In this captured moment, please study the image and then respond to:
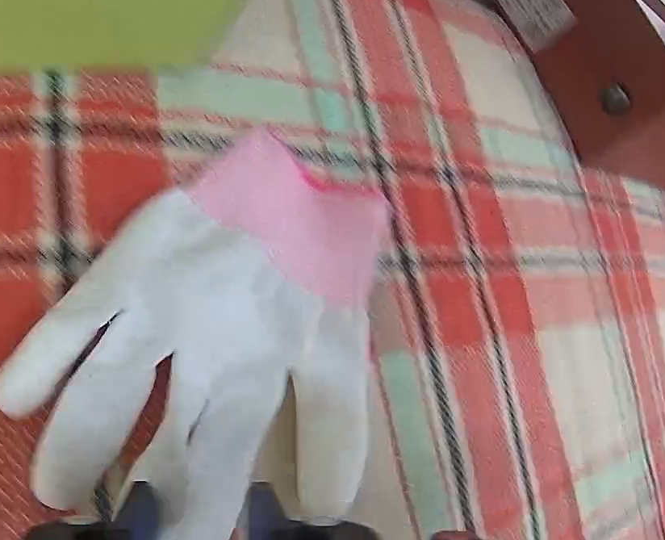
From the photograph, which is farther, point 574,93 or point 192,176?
point 574,93

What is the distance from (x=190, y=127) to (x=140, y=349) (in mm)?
100

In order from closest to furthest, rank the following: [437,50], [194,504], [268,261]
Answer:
[194,504], [268,261], [437,50]

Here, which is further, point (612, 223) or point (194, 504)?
point (612, 223)

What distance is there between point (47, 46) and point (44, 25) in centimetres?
1.3

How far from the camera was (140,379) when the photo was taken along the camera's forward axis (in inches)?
6.76

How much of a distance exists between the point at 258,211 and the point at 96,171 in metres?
0.063

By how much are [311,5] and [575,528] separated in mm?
315

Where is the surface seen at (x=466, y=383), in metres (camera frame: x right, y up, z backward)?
(0.064, -0.050, -0.272)

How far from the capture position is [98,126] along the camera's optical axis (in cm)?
20.6

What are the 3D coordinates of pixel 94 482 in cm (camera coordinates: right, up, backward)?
(-6.8, -6.1, -15.5)

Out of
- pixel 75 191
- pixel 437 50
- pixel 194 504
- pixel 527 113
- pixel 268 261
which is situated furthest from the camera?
pixel 527 113

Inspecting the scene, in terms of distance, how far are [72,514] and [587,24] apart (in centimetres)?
45.9

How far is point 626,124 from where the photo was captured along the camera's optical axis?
15.50 inches

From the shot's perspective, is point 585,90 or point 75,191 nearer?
point 75,191

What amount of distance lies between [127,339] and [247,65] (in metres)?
0.149

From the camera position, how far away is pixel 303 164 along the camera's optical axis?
26.0 cm

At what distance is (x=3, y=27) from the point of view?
0.549ft

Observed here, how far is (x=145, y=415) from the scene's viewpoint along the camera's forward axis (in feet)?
0.583

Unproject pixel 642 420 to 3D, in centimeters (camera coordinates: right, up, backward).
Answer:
(22.6, -9.5, -37.7)

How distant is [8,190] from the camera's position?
0.176m

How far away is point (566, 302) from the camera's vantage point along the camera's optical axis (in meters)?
0.355

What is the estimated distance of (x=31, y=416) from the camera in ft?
0.507
